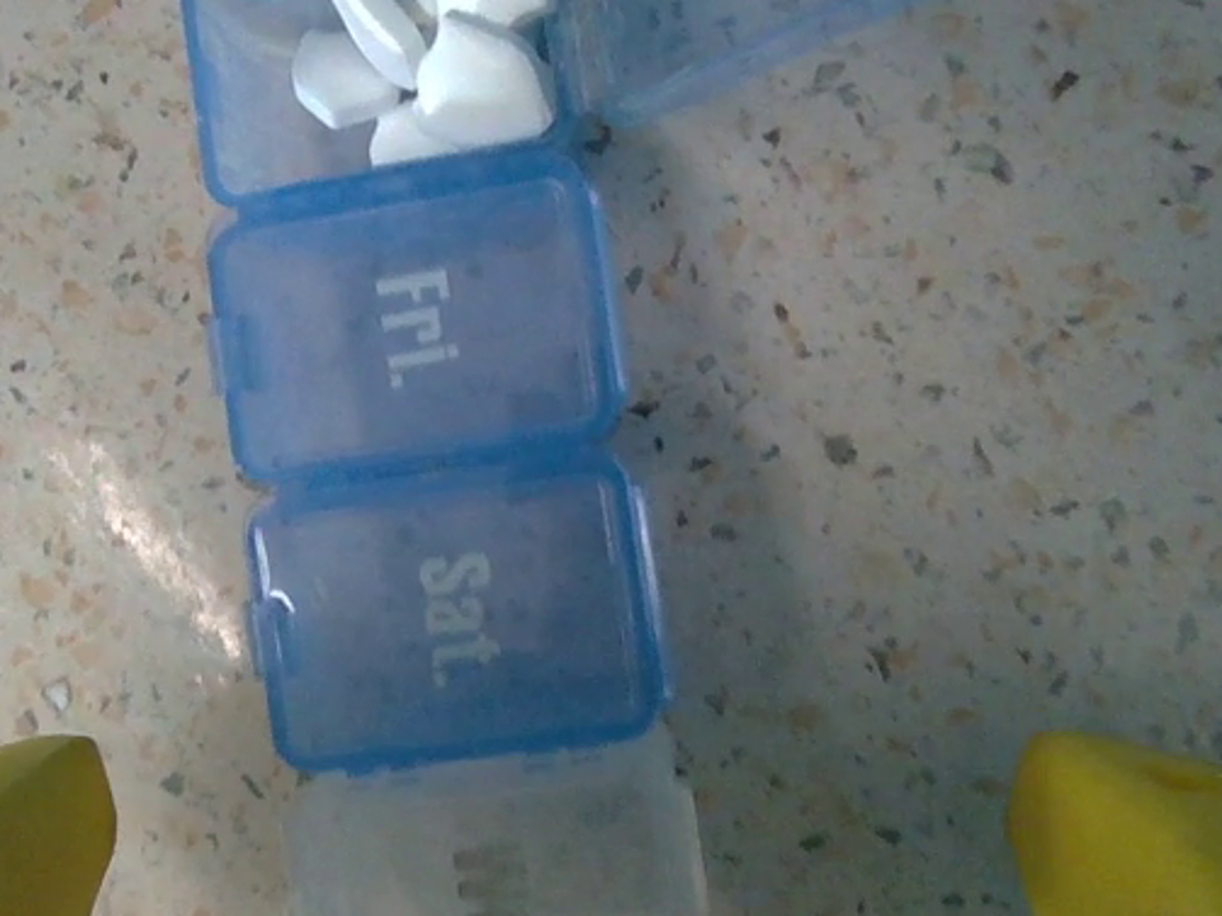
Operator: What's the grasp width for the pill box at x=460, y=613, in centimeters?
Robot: about 2.8 cm
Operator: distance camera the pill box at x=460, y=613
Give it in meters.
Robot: about 0.096 m
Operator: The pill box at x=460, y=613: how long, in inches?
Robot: about 1.6 in
